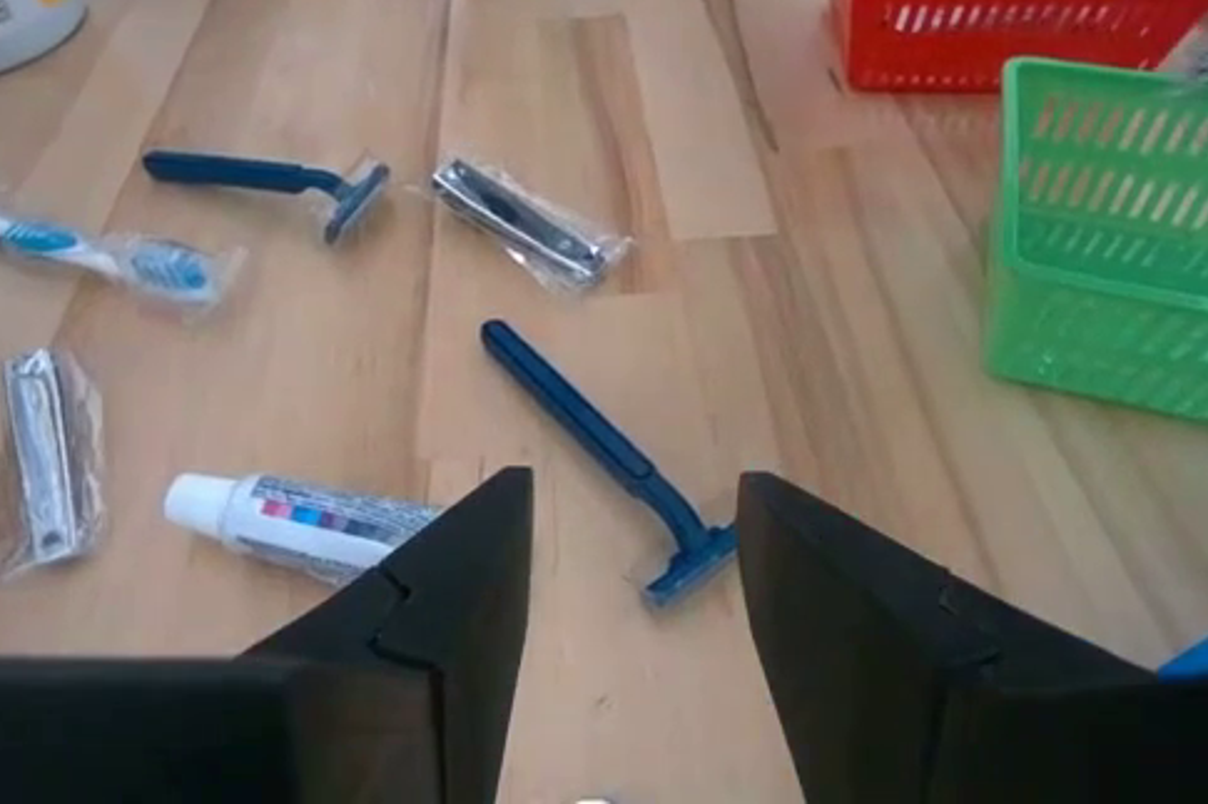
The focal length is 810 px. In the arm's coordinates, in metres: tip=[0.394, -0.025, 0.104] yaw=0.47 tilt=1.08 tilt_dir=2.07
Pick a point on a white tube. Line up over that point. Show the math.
White tube: at (295, 514)
Where the gripper would land: (644, 747)
Gap right in the image ≈ -0.092 m
Gap up in the image ≈ 0.053 m
Image right, in the arm's axes = (cos(yaw), sin(yaw)) = (cos(0.47), sin(0.47)) = (0.892, 0.453)
Image up, in the arm's axes = (-sin(yaw), cos(yaw)) = (-0.453, 0.892)
Move = gap right × image right + gap up × image up = -0.092 × (0.892, 0.453) + 0.053 × (-0.453, 0.892) = (-0.106, 0.006) m
New position = tip + move = (0.394, -0.025) + (-0.106, 0.006) = (0.288, -0.019) m
Length of the move = √((-0.106)² + 0.006²) = 0.106 m
Lined up already (within 0.02 m)? 0.106 ≥ 0.02, so no
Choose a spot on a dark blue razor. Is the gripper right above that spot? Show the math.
Dark blue razor: at (606, 449)
Where the gripper would land: (644, 747)
Gap right in the image ≈ -0.007 m
Gap up in the image ≈ 0.079 m
Image right, in the arm's axes = (cos(yaw), sin(yaw)) = (cos(0.47), sin(0.47)) = (0.892, 0.453)
Image up, in the arm's axes = (-sin(yaw), cos(yaw)) = (-0.453, 0.892)
Move = gap right × image right + gap up × image up = -0.007 × (0.892, 0.453) + 0.079 × (-0.453, 0.892) = (-0.042, 0.067) m
New position = tip + move = (0.394, -0.025) + (-0.042, 0.067) = (0.352, 0.042) m
Length of the move = √((-0.042)² + 0.067²) = 0.079 m
Lined up (within 0.02 m)? 0.079 ≥ 0.02, so no
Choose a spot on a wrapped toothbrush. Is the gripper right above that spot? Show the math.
Wrapped toothbrush: at (58, 245)
Where the gripper would land: (644, 747)
Gap right in the image ≈ -0.215 m
Gap up in the image ≈ 0.178 m
Image right, in the arm's axes = (cos(yaw), sin(yaw)) = (cos(0.47), sin(0.47)) = (0.892, 0.453)
Image up, in the arm's axes = (-sin(yaw), cos(yaw)) = (-0.453, 0.892)
Move = gap right × image right + gap up × image up = -0.215 × (0.892, 0.453) + 0.178 × (-0.453, 0.892) = (-0.272, 0.061) m
New position = tip + move = (0.394, -0.025) + (-0.272, 0.061) = (0.122, 0.036) m
Length of the move = √((-0.272)² + 0.061²) = 0.279 m
Lined up (within 0.02 m)? 0.279 ≥ 0.02, so no
